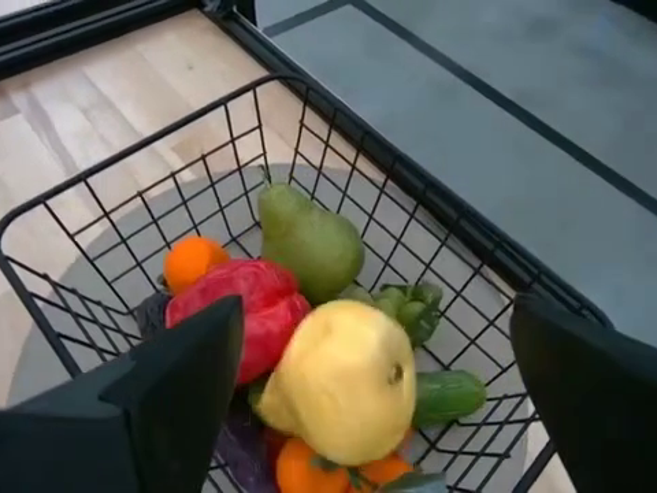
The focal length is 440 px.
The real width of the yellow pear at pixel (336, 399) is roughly 73 mm.
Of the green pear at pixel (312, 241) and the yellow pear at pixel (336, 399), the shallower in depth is the yellow pear.
